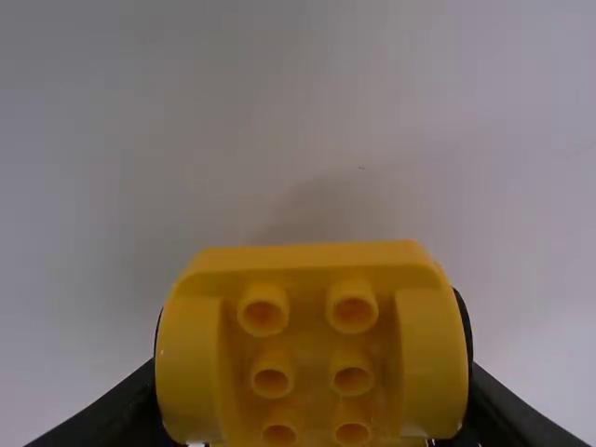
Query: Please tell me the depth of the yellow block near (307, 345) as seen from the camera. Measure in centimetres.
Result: 6.8 centimeters
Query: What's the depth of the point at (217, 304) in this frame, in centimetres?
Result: 6.5 centimeters
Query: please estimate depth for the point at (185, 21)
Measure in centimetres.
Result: 7.9 centimeters
